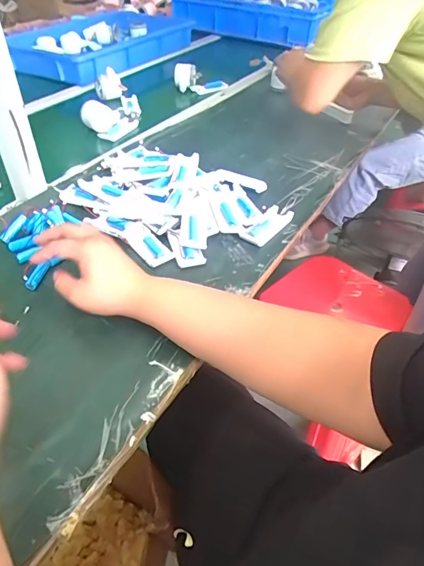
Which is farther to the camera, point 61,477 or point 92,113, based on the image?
point 92,113

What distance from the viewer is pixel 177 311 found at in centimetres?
46.3

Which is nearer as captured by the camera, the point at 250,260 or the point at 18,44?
the point at 250,260

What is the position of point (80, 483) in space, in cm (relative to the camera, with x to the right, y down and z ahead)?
(-11.9, 18.3, 37.6)

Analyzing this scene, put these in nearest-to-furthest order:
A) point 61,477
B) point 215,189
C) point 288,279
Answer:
1. point 61,477
2. point 215,189
3. point 288,279

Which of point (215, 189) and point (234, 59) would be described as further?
point (234, 59)

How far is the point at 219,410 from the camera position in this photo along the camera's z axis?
56.2cm

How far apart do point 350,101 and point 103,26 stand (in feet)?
3.176

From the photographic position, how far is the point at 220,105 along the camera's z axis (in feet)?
3.408

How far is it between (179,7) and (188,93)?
685 millimetres

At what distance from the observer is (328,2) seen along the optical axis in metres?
1.622

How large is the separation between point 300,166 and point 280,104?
0.354 m

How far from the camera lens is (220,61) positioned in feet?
5.185

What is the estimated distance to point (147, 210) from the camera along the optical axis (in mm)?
664

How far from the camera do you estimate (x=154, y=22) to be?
1.488 meters

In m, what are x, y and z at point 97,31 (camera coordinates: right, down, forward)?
(-0.400, -0.879, 1.446)

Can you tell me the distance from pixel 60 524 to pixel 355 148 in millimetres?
924

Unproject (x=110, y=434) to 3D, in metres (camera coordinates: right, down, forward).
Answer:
(-0.101, 0.151, 0.412)

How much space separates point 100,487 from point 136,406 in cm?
8.4

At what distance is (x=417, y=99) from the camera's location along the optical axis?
69.4 centimetres

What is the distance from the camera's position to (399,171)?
1.472m

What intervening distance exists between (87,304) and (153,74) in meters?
1.116

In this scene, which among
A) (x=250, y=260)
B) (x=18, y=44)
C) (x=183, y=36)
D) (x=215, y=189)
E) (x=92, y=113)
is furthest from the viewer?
(x=183, y=36)
